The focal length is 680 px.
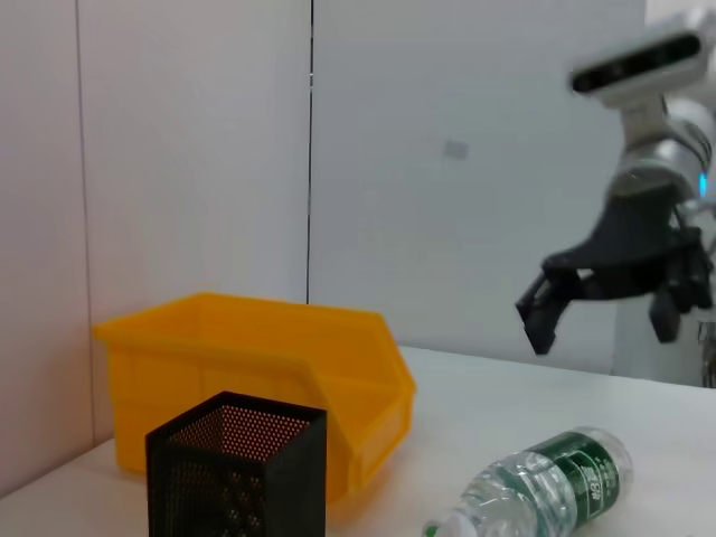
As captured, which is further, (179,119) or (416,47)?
(416,47)

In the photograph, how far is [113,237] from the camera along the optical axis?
58.7 centimetres

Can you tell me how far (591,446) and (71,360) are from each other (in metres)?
0.405

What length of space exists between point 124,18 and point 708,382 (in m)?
2.100

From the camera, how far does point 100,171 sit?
566 mm

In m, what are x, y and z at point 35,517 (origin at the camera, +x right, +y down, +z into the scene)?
(-0.218, 0.170, 0.475)

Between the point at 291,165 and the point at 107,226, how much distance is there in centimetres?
33.5

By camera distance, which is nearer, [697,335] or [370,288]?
[370,288]

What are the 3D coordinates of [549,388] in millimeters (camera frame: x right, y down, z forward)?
(220, 129, 755)

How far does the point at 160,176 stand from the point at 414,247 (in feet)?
1.202

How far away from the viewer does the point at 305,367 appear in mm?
447

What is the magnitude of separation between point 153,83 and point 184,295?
206 mm

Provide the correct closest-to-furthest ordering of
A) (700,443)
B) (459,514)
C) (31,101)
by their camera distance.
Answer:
(459,514)
(31,101)
(700,443)

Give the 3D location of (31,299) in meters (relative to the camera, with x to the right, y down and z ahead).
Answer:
(-0.239, 0.021, 0.515)

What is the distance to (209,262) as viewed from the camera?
721 mm

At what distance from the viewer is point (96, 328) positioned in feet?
1.673

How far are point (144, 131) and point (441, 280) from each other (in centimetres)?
42.8

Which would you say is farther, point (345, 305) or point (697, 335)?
point (697, 335)

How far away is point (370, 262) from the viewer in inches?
35.89

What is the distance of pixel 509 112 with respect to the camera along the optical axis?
0.820 metres

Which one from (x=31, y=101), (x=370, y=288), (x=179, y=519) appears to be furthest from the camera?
(x=370, y=288)

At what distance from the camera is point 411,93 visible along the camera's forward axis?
855mm

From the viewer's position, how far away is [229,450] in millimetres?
414
